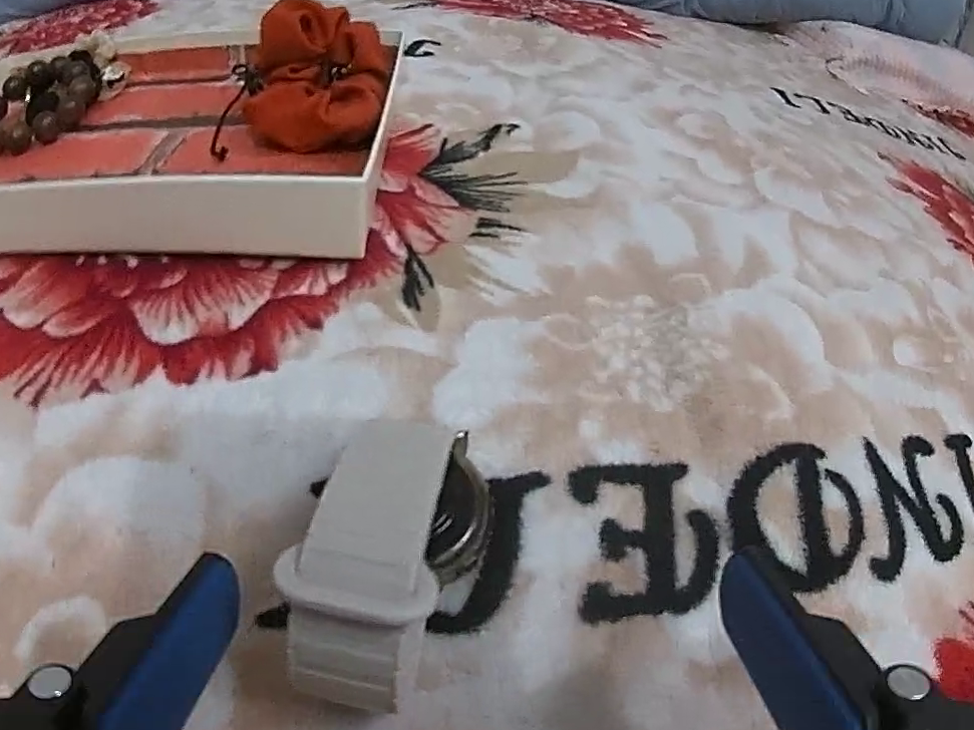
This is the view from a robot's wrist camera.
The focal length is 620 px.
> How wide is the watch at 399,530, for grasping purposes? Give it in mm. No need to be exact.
Approx. 25 millimetres
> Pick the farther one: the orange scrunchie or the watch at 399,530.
The orange scrunchie
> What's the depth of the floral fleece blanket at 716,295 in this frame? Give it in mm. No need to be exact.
Approx. 234 millimetres
